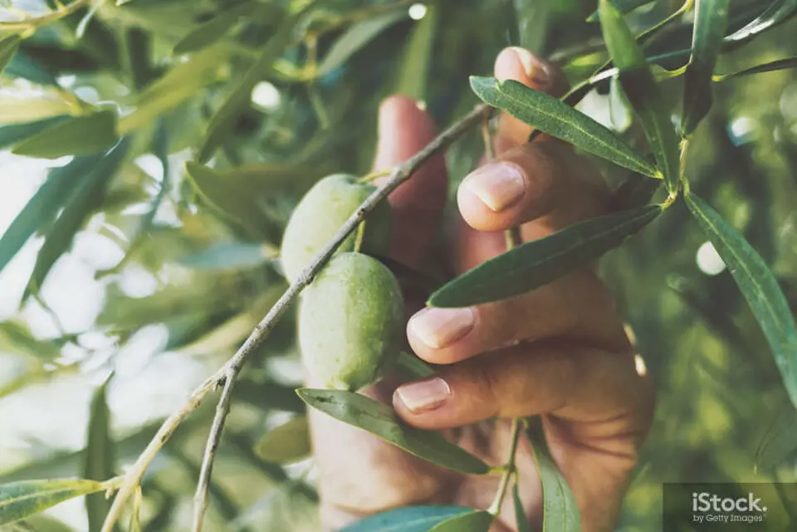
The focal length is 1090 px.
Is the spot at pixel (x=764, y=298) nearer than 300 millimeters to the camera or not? Yes
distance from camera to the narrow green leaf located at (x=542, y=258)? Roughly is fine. 23 centimeters
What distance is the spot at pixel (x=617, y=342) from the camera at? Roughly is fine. 30 centimeters
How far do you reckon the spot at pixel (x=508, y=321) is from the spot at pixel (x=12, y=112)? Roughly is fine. 16 centimeters
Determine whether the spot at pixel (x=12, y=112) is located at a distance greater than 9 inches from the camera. Yes
